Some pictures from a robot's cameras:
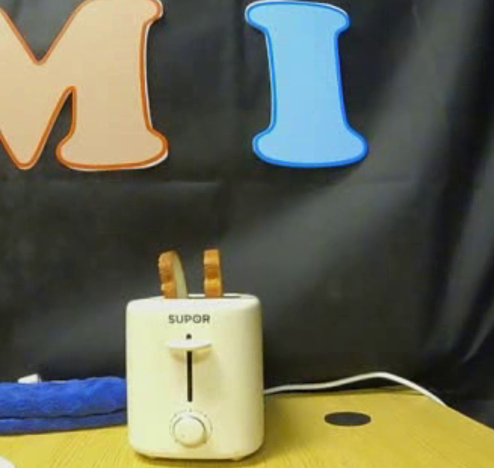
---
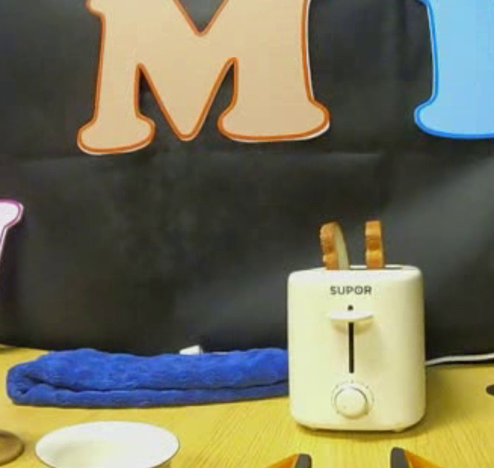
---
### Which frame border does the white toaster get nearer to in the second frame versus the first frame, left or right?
right

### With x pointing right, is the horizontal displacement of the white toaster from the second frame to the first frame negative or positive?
negative

